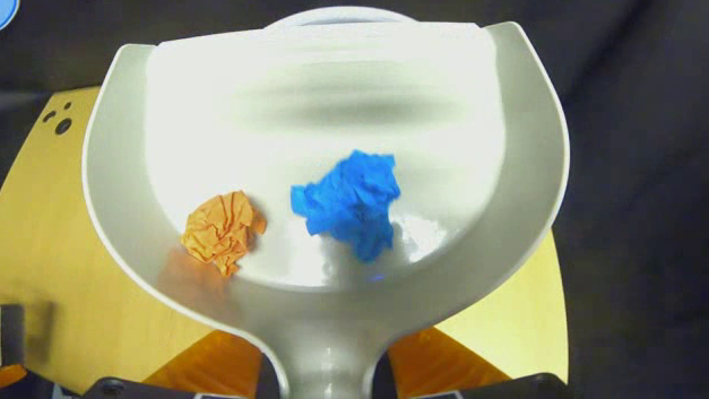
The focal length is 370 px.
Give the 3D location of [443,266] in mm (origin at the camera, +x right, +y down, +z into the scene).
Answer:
(36, 31, 141)

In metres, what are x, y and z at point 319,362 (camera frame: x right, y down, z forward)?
(-0.010, 0.059, 0.104)

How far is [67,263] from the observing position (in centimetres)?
48.4

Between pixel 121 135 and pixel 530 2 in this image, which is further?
pixel 530 2

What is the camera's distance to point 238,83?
0.521ft

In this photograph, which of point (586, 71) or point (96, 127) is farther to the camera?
point (586, 71)

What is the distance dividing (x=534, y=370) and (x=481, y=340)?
0.088m

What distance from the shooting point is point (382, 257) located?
0.495 feet

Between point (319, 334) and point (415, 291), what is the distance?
0.134 feet

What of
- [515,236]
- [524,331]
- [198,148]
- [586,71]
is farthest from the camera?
[586,71]

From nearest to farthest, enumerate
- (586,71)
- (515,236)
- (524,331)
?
(515,236) < (524,331) < (586,71)

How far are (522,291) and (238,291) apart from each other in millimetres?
401

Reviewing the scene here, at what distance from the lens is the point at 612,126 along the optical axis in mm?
575

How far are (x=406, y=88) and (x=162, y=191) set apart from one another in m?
0.128

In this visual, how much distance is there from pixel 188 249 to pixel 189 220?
0.57 inches

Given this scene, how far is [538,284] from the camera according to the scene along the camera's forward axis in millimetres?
423

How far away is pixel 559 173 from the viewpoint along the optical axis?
0.119 meters

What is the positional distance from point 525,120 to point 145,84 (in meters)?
0.188

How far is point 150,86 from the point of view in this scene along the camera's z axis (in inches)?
6.27

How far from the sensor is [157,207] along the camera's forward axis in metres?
0.150

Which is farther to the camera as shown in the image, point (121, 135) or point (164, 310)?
point (164, 310)

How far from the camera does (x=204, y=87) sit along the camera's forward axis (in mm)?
160

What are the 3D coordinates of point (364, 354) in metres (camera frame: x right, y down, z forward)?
(0.004, 0.056, 0.106)
